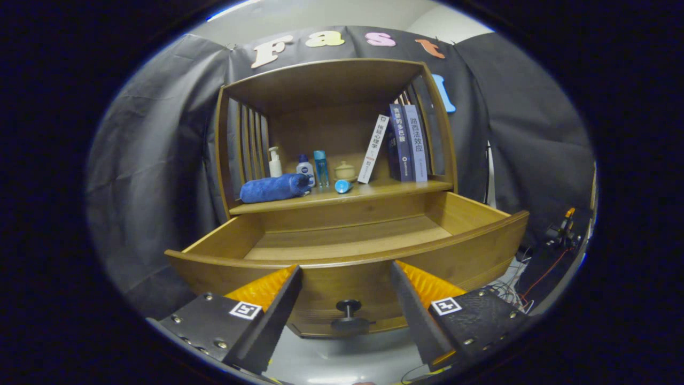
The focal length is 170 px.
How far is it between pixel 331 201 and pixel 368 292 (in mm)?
232

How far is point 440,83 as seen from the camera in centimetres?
66.8

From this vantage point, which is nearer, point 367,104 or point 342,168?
point 342,168

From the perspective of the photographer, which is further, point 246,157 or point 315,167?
point 315,167

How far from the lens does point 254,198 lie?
39.3 cm

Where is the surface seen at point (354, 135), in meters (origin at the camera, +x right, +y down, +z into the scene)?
(0.032, -0.293, 0.653)

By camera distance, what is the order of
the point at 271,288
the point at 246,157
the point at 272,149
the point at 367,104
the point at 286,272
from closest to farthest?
the point at 271,288 → the point at 286,272 → the point at 246,157 → the point at 272,149 → the point at 367,104

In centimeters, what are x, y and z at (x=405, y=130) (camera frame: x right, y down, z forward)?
(17.1, -22.7, 44.8)

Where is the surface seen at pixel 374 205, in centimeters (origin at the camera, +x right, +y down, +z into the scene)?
(7.6, 1.7, 46.8)

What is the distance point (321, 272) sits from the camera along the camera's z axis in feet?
0.470

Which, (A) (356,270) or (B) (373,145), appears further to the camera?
(B) (373,145)

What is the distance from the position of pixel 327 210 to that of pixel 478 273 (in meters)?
0.389

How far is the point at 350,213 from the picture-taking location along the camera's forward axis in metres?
0.473

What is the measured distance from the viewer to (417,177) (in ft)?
1.473

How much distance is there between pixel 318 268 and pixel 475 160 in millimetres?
1056

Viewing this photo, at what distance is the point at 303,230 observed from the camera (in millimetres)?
483

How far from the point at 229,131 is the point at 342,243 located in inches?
31.54

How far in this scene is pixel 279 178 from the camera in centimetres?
40.4

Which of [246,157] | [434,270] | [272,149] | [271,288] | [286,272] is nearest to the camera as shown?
[271,288]

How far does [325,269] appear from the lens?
0.143 meters

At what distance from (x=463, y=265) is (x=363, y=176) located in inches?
16.38

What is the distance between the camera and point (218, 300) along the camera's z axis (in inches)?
2.41

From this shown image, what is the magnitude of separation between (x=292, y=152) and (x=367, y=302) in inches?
25.63
